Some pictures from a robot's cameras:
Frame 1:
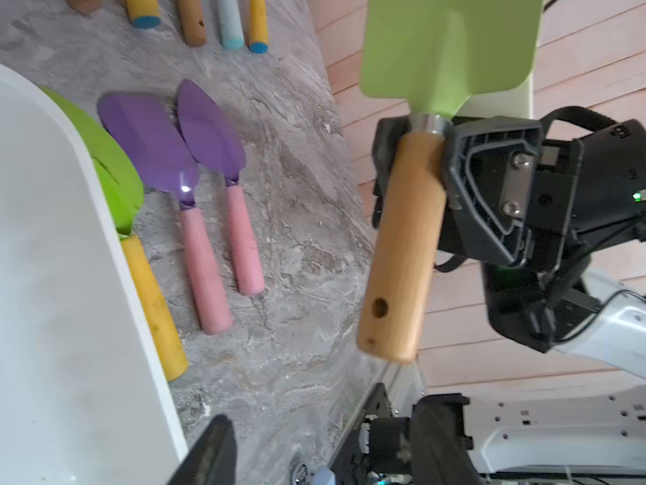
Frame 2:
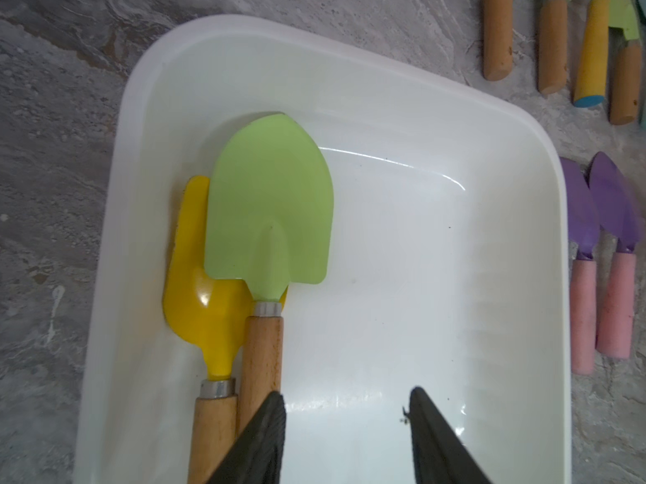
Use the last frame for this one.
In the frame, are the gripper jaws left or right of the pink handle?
Left

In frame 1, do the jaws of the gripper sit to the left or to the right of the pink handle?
Right

